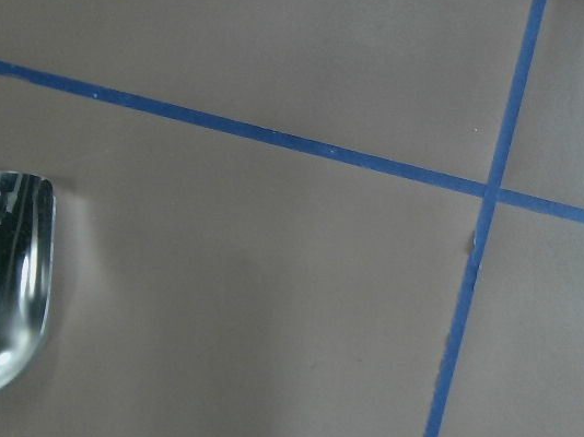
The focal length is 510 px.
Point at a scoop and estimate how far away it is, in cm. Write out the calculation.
Position in the image: (24, 199)
Edges: (25, 174), (25, 368)
Apparent size = 368 − 174 = 194 px
Physical size ≈ 13.1 cm
Depth = focal length × physical size / apparent size = 510 × 13.1 / 194 = 34.4 cm
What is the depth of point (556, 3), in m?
0.369
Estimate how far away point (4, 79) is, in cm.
34.9
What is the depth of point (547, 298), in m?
0.364
